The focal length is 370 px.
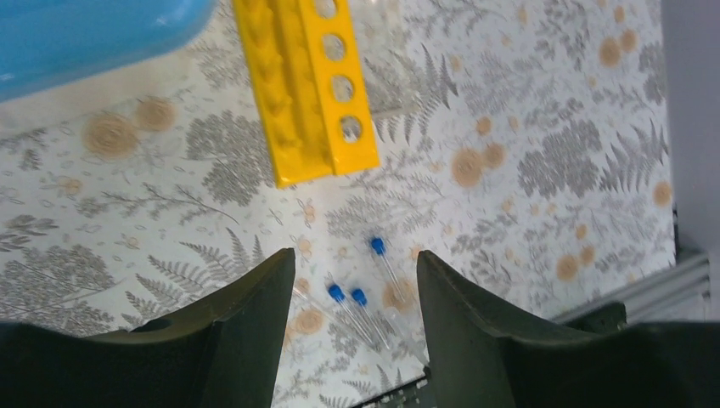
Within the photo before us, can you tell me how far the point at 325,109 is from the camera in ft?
0.93

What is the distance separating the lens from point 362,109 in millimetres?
293

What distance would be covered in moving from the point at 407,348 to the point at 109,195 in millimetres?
348

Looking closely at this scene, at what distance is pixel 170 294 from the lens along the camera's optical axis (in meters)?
0.34

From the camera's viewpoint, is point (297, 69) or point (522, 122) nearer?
point (297, 69)

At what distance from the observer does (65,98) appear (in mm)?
299

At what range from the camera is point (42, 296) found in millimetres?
308

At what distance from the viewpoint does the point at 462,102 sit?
430 mm

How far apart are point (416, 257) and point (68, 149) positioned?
352mm

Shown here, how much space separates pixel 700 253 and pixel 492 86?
50.8 cm

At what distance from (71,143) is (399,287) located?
0.34 m

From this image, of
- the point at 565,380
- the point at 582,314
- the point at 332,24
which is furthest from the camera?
the point at 582,314

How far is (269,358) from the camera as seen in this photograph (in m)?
0.11

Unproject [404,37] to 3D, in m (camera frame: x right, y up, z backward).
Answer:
(0.047, 0.186, -0.398)

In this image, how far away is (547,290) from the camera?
0.50 meters

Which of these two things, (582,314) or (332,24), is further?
(582,314)

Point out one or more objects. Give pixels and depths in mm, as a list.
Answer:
- tubes (360,297): 397 mm

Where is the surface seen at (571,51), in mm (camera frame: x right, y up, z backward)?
(279, 208, -480)
